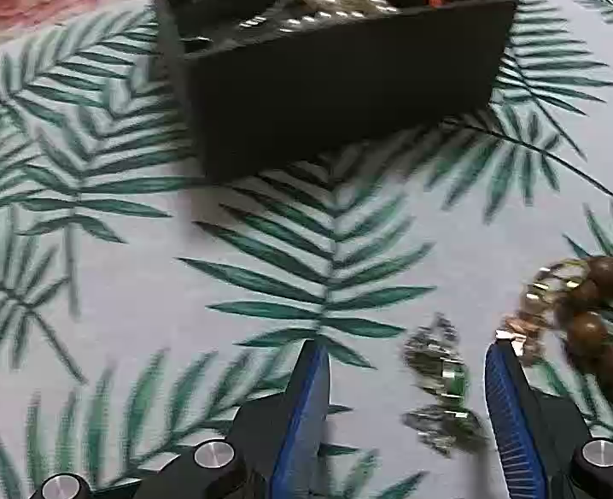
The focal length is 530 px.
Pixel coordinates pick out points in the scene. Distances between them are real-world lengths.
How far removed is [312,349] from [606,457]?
0.070m

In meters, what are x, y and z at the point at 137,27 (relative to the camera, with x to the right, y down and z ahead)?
(-0.097, -0.117, 0.258)

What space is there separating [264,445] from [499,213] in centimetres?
13.0

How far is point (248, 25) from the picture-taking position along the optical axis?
0.217 m

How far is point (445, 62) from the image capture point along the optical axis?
18.2 cm

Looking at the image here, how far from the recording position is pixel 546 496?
0.066 metres

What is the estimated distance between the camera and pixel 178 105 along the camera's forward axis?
0.720ft

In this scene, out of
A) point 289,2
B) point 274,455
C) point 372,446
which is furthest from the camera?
point 289,2

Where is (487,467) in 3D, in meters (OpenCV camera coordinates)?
(0.047, 0.061, 0.129)

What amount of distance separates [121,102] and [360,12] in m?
0.121

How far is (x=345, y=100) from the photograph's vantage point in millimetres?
180

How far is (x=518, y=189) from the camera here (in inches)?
7.38

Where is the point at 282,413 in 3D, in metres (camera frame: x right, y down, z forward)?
(-0.005, 0.031, 0.098)

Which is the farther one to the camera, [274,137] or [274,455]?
[274,137]

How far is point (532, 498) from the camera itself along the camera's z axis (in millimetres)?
69

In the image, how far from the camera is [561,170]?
7.60 inches

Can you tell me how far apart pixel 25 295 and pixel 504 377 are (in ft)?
0.509

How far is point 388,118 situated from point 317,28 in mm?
57

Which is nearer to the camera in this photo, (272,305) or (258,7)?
(272,305)

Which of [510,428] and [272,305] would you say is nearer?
[510,428]

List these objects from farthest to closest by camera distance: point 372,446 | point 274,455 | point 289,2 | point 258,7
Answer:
1. point 258,7
2. point 289,2
3. point 372,446
4. point 274,455

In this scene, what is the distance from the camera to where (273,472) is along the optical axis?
0.080m

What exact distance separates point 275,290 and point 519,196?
0.098 m
